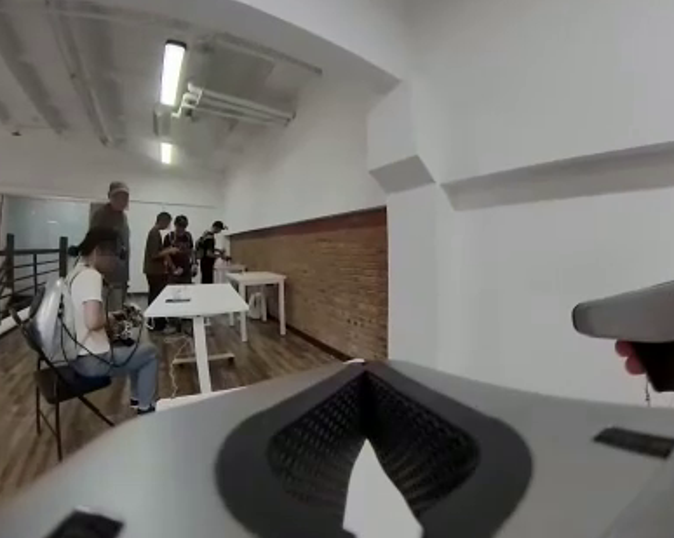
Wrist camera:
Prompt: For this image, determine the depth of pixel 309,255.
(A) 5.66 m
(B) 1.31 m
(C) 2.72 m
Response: (C) 2.72 m

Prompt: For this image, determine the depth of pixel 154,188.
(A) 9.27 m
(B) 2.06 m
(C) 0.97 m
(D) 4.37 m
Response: (D) 4.37 m

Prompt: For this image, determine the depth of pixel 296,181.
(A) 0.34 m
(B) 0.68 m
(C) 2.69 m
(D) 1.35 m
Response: (C) 2.69 m

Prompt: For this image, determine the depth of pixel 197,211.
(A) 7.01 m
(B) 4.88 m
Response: (B) 4.88 m

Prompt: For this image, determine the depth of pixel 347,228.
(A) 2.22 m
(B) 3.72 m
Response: (A) 2.22 m

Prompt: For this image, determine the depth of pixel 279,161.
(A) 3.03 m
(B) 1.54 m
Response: (A) 3.03 m

